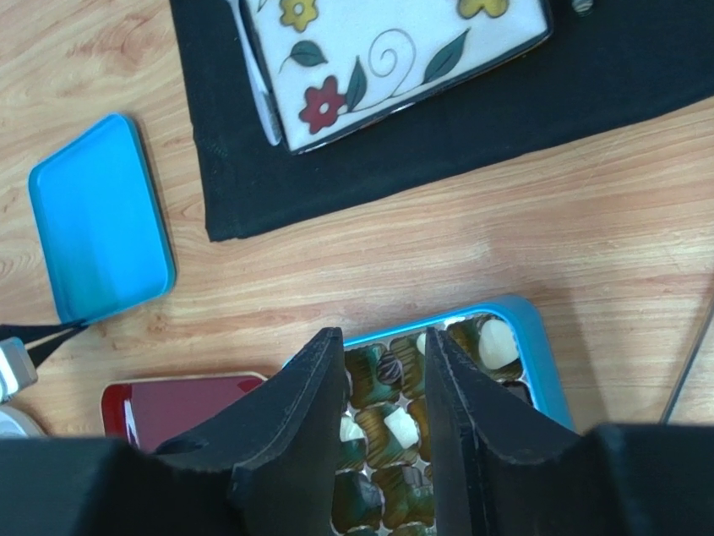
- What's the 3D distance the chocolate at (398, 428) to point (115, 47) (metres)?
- Close to 0.460 m.
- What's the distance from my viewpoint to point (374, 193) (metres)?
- The depth is 0.405 m.
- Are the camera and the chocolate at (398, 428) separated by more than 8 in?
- Yes
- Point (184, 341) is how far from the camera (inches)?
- Its depth is about 20.9 in.
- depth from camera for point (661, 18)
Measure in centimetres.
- Depth: 30.2 cm.
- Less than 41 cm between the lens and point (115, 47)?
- No
